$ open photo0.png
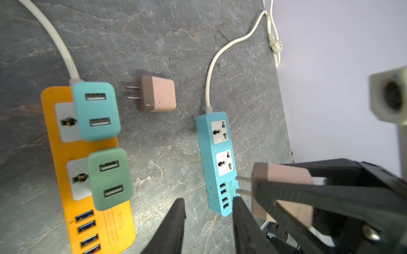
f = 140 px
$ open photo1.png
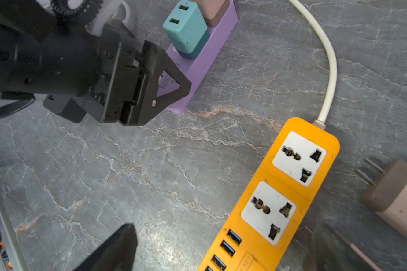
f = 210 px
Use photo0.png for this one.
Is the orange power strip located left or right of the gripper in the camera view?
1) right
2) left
2) left
